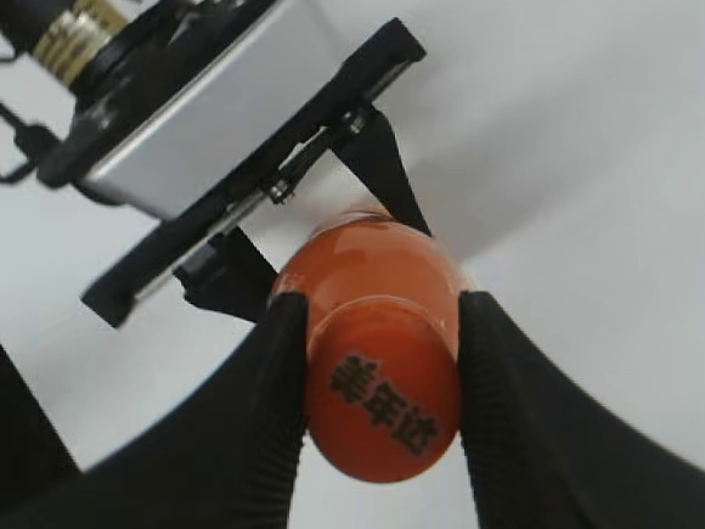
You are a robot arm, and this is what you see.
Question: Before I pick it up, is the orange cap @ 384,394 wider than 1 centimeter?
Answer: Yes.

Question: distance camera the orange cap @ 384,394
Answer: Roughly 4.1 inches.

